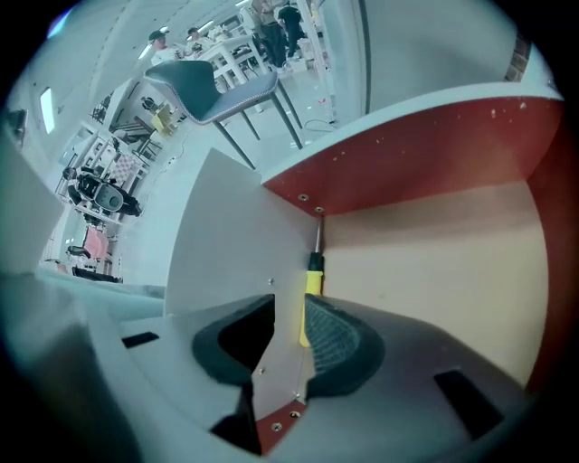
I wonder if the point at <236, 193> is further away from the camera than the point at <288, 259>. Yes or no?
No
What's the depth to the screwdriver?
Around 16.7 cm
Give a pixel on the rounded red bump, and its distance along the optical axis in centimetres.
I don't see the rounded red bump anywhere in the frame.
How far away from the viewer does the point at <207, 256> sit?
Around 9.3 cm
